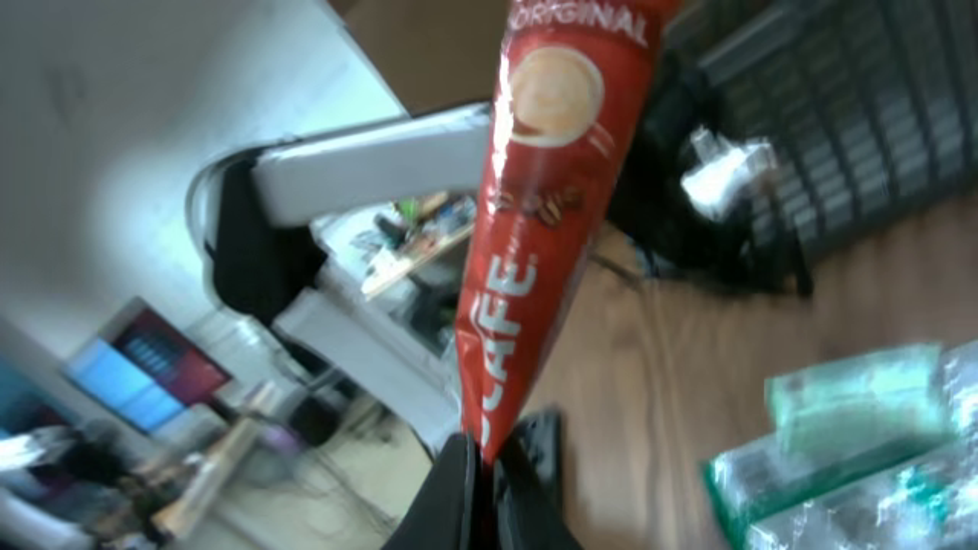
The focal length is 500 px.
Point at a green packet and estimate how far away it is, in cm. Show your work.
Location: (853, 399)
Opposite edges: (850, 358), (864, 441)
Size in the image = sqrt((864 - 850)^2 + (441 - 358)^2) = 84 px
Actual size ≈ 6.3 cm
Depth = focal length * actual size / size in the image = 500 * 6.3 / 84 = 37.5 cm
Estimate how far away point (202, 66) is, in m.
2.375
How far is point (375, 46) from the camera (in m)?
0.885
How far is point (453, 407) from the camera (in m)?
0.444
